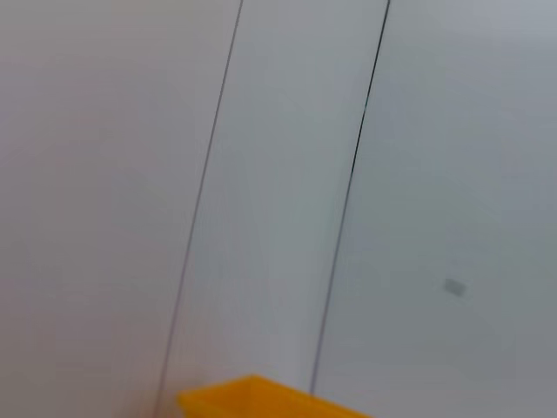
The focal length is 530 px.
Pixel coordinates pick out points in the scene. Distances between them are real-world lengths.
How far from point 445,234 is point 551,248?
148 millimetres

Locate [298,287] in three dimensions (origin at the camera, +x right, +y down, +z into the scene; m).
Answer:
(0.040, 0.118, 0.815)

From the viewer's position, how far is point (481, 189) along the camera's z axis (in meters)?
0.83

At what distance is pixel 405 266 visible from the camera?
34.05 inches

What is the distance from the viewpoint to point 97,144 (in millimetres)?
454

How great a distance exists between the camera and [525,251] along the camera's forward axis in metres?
0.79

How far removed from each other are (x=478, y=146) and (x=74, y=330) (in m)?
0.65

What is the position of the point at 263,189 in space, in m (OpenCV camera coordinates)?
(-0.012, -0.028, 0.683)

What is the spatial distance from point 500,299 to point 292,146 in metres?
0.39

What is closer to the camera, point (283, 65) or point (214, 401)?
point (214, 401)

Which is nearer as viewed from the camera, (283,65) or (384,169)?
(283,65)

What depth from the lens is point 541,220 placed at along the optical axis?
2.572 ft

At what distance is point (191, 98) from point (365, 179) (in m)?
0.45

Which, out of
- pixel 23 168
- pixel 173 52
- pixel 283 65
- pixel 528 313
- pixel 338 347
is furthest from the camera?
pixel 338 347

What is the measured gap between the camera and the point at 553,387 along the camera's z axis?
29.51 inches

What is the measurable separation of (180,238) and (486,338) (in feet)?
1.65

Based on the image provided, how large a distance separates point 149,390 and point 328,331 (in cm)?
42.8

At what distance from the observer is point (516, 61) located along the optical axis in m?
0.83

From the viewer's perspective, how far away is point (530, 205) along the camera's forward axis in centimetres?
79.3

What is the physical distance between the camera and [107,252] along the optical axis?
1.561 feet

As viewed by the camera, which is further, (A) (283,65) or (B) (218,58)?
(A) (283,65)

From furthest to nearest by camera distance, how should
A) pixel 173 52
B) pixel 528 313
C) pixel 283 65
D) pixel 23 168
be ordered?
pixel 528 313
pixel 283 65
pixel 173 52
pixel 23 168

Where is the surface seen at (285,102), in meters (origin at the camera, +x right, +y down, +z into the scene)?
(0.017, -0.143, 0.696)
